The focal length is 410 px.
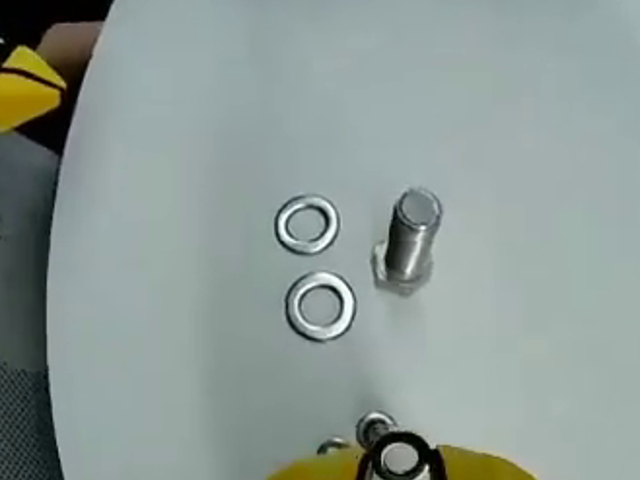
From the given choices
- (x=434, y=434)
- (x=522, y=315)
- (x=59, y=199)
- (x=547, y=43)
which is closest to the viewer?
(x=434, y=434)

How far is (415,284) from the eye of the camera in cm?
20.3

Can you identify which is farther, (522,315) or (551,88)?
(551,88)

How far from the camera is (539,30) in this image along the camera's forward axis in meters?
0.30

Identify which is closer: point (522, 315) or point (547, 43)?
point (522, 315)

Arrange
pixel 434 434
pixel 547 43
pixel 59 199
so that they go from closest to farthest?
pixel 434 434 < pixel 59 199 < pixel 547 43

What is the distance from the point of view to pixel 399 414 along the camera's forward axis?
0.609 ft

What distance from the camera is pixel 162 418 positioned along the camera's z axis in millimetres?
194

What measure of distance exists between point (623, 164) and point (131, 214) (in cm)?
34.4

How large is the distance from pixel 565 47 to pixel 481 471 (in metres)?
0.36

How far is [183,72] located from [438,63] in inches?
7.85

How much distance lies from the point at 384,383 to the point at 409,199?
0.310 feet

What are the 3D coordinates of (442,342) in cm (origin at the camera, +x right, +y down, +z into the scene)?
(6.2, 5.3, 19.9)

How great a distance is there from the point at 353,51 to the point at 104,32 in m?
0.27

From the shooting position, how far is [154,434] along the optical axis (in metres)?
0.19

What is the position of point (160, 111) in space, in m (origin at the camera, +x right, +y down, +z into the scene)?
(-0.122, -0.097, 0.283)

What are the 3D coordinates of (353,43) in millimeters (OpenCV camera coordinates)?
(21, -155, 297)

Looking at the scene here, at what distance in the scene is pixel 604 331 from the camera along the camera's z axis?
190 millimetres

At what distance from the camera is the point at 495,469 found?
0.269ft

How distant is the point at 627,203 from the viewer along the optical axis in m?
0.22

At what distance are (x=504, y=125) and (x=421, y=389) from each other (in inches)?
7.27

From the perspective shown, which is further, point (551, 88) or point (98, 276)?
point (551, 88)

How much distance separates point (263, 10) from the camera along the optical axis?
32.7cm
